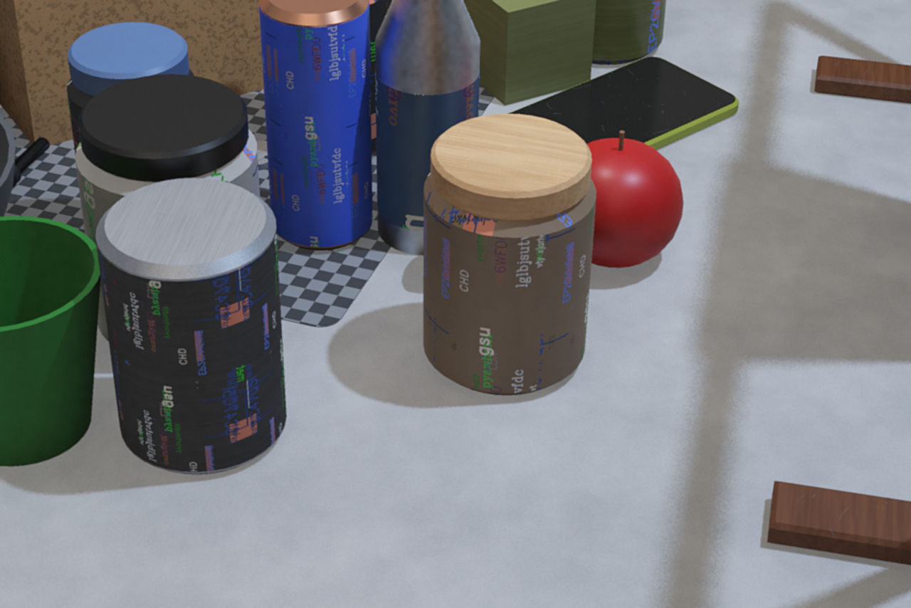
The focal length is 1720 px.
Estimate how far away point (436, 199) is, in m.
0.755
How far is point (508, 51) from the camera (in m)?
0.996
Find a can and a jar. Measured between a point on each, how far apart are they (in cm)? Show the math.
Can: at (318, 119), depth ≈ 84.0 cm
Jar: at (507, 253), depth ≈ 74.2 cm
Gap across the image ≈ 11.2 cm
Depth gap = 84.0 − 74.2 = 9.8 cm
Total distance = √(gap across the image² + depth gap²) = √(11.2² + 9.8²) = 14.9 cm
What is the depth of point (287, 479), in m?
0.746
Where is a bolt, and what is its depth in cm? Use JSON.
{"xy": [29, 157], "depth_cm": 94.5}
